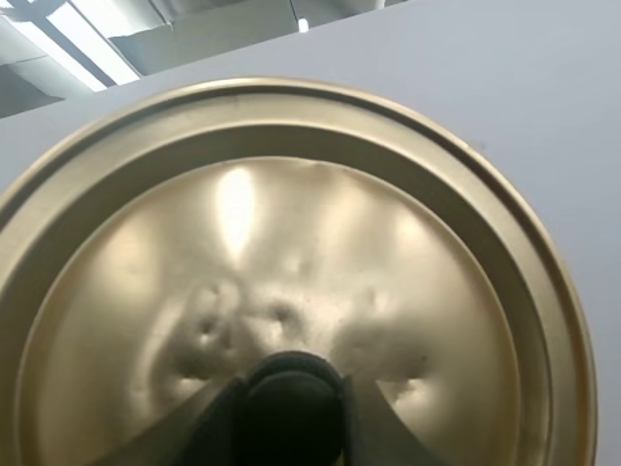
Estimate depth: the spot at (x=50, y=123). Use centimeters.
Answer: 43.6 centimeters
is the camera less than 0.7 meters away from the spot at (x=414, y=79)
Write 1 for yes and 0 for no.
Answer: 1
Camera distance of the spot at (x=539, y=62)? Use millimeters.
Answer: 406 millimeters
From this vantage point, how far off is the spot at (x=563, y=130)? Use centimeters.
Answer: 39.9 centimeters
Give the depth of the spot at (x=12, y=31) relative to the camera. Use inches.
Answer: 116.9 inches
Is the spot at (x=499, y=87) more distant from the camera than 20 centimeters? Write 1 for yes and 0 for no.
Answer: 1
